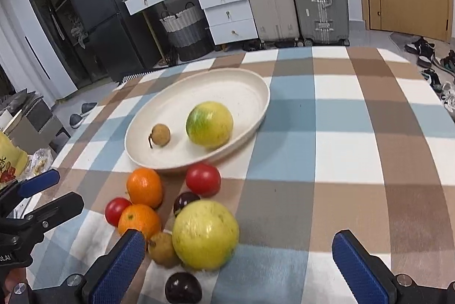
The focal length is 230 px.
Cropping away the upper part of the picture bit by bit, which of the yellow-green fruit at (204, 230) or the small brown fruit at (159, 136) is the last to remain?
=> the yellow-green fruit
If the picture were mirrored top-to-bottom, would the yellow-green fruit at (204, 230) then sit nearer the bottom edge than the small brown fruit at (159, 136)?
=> no
